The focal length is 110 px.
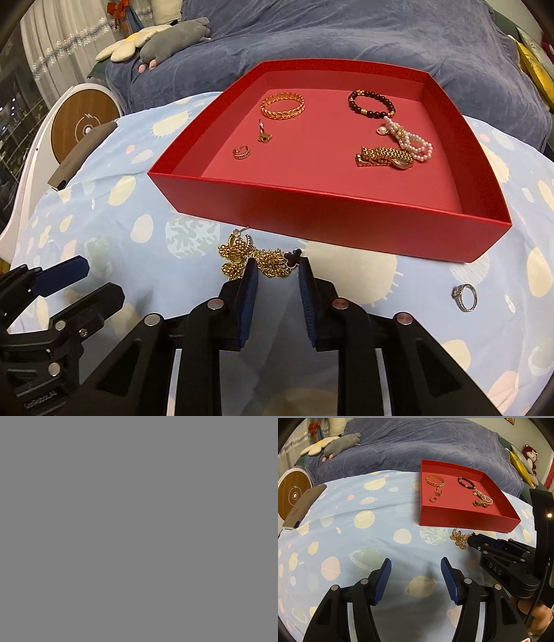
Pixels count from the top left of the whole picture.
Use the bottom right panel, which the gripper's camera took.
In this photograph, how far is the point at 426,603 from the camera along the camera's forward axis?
0.118m

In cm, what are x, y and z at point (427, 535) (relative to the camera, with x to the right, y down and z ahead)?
(2.0, 0.9, 18.2)

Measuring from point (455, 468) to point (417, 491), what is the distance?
0.179m

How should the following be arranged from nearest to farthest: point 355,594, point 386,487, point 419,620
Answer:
point 355,594, point 419,620, point 386,487

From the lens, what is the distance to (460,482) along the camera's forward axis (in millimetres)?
301

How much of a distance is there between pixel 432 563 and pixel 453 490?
0.217 m

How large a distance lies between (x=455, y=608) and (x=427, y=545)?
0.109 meters

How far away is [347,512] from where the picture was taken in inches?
7.96

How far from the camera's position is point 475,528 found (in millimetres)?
194

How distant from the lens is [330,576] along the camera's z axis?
12.2 centimetres

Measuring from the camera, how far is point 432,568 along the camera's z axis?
14.9 centimetres

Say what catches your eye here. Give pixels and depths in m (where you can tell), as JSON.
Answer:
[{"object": "red tray", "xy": [459, 521], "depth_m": 0.179}, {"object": "tangled gold chain necklace", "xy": [459, 538]}, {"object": "blue-covered sofa", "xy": [416, 443], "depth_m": 0.682}, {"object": "dark phone-like slab", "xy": [303, 505]}]

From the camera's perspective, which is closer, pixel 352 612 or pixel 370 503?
pixel 352 612

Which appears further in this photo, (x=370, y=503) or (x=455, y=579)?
(x=370, y=503)

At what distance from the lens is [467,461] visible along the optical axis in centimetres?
62.0

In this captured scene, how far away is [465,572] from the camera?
0.480ft

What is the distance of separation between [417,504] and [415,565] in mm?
132

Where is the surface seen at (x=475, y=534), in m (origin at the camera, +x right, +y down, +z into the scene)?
(0.117, 0.008, 0.191)
